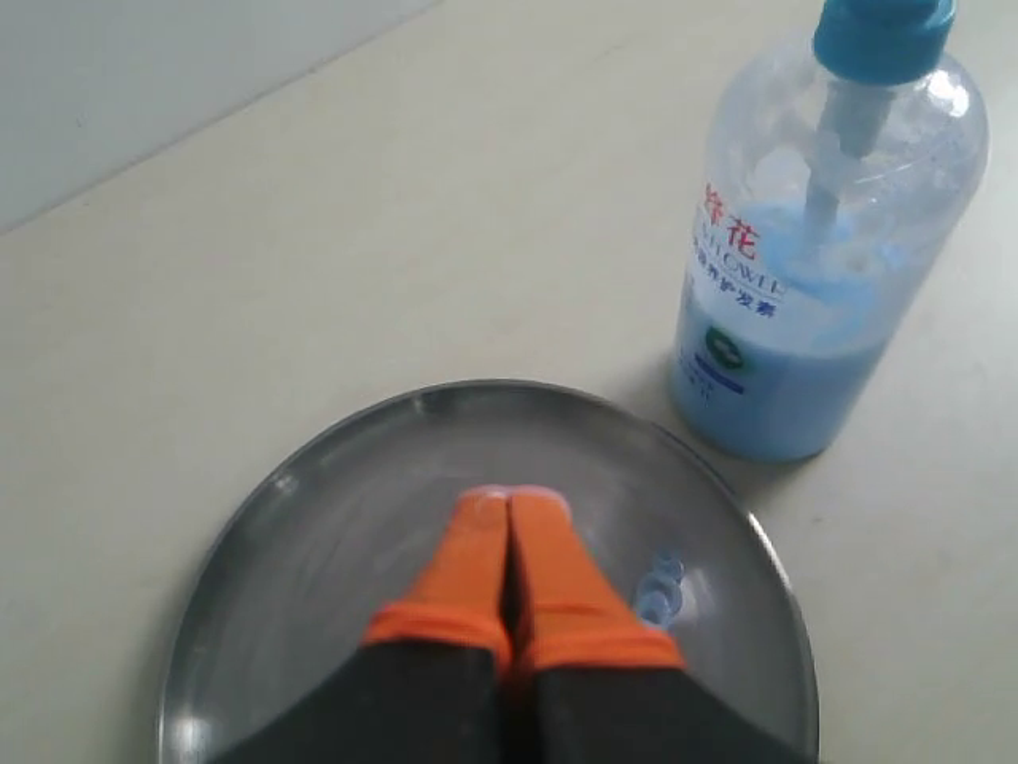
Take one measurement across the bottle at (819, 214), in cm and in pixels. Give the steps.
Actual size ≈ 8.3 cm
Edge pixels: (708, 150), (926, 275)
Apparent size = √((926 − 708)² + (275 − 150)²) = 251 px
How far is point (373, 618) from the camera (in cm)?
33.7
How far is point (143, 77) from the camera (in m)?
0.490
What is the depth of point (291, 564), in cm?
35.2
